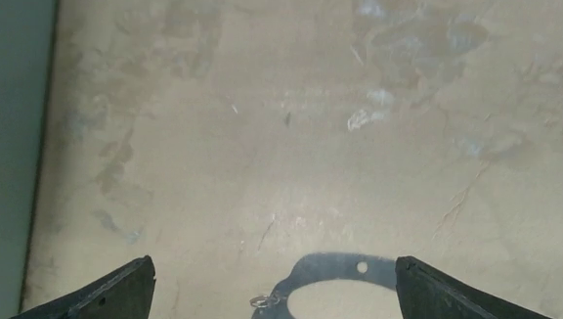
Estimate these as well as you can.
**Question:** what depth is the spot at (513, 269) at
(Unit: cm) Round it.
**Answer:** about 27 cm

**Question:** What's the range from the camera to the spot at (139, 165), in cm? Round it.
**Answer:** about 42 cm

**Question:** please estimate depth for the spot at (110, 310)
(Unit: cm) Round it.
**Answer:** about 11 cm

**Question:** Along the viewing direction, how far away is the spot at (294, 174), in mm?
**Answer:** about 345 mm

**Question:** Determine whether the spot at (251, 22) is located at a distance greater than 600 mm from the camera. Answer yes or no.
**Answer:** no

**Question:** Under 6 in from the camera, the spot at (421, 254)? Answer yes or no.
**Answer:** no

